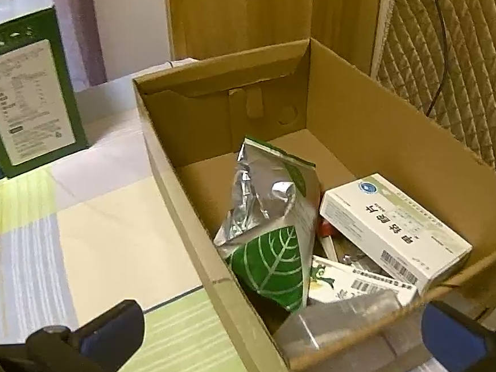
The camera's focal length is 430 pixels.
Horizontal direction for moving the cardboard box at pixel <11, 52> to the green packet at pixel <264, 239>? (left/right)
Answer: right
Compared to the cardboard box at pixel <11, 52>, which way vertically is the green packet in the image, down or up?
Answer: down
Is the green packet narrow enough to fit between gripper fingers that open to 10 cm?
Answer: yes
